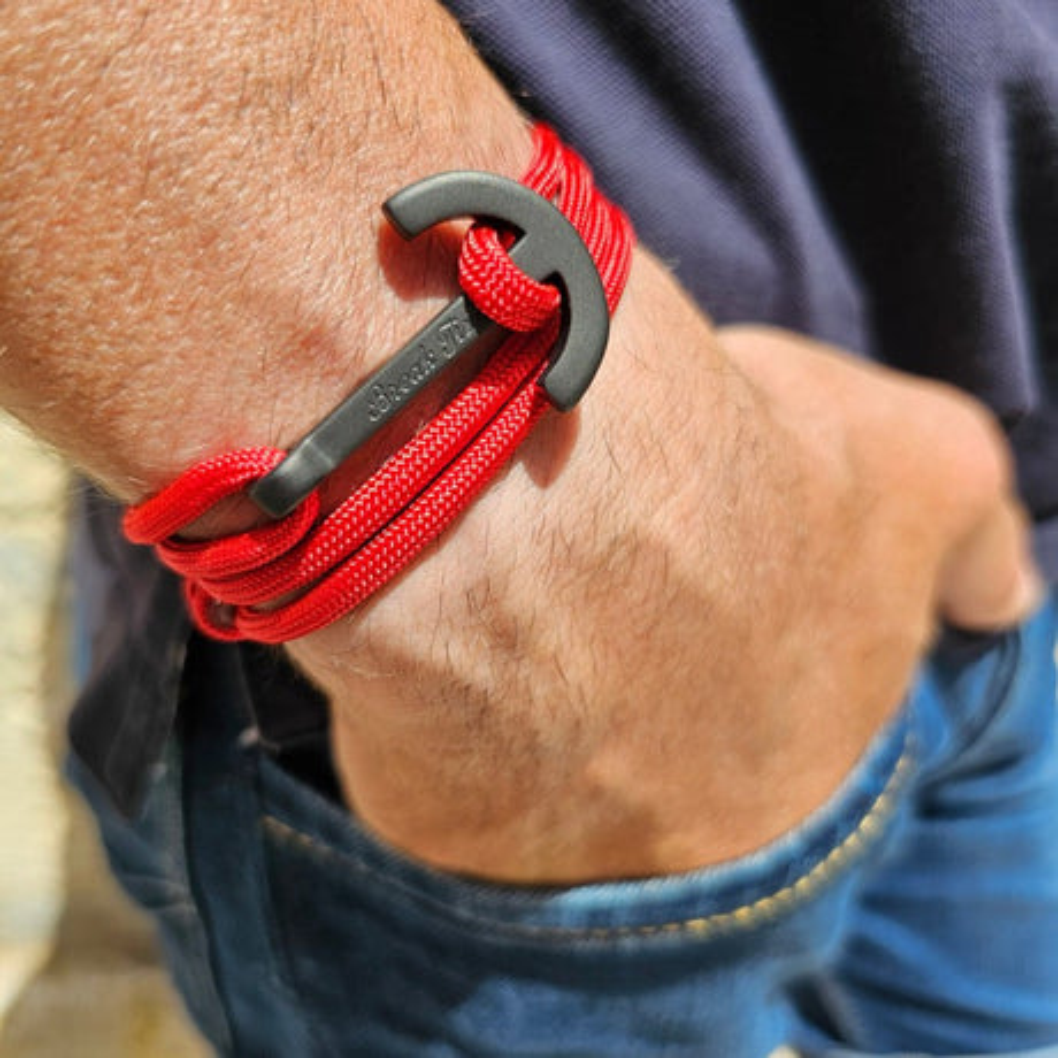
Question: width of the dark metal clasp located at column 458, row 325?
Answer: 0.029 m

Question: Length of the braided red cord?
Answer: 0.065 m

Question: How long does the dark metal clasp located at column 458, row 325 measure from end to end?
Answer: 0.046 m

Question: At what distance from the camera does the braided red cord appear?
Answer: 0.179 m

Question: Let me check the distance from the dark metal clasp located at column 458, row 325 to the braided red cord located at column 410, row 472.
Answer: 0.017 m

